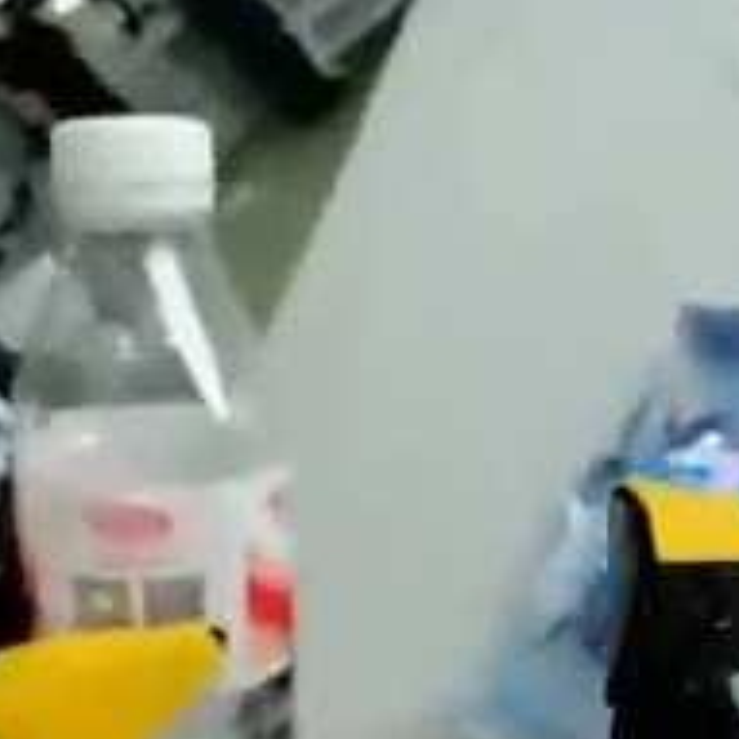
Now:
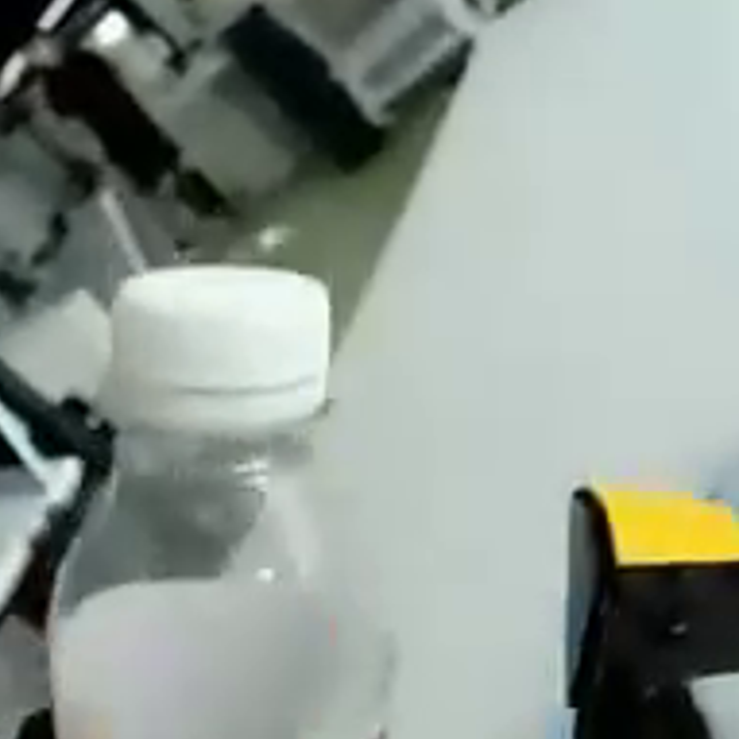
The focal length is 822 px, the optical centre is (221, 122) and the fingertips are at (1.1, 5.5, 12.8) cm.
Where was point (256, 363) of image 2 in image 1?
[155, 163]
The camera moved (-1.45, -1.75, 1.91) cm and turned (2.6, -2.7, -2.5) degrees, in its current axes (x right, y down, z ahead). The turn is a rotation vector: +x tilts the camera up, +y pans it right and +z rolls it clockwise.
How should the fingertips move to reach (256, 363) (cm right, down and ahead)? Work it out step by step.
Same point in image 1: (155, 163)
Lens distortion: small
Without the rotation = (155, 163) rotated by (-2.6, 2.7, 2.5) degrees = (191, 198)
Disparity in y = 198 - 363 = -165 px
Pixels from centre = 198 - 122 = 76 px
Depth = (focal length × move down - pixels from centre × move ahead) / disparity = (822 × (-1.75) - 76 × 1.91) / (-165) = (-1438.5 - 145.16) / (-165) = -1583.66 / (-165) = 9.6 cm
Right of the camera = (x - centre x) × depth / focal length = (256 - 221) × 9.6 / 822 = 0.4 cm
Down from the camera = (y - centre y) × depth / focal length = (363 - 122) × 9.6 / 822 = 2.8 cm
From the fingertips = (right, down, depth) - fingertips = (0.4, 2.8, 9.6) - (1.1, 5.5, 12.8) = (-0.7, -2.7, -3.2) cm
Would closing now pinch that exact spot? no
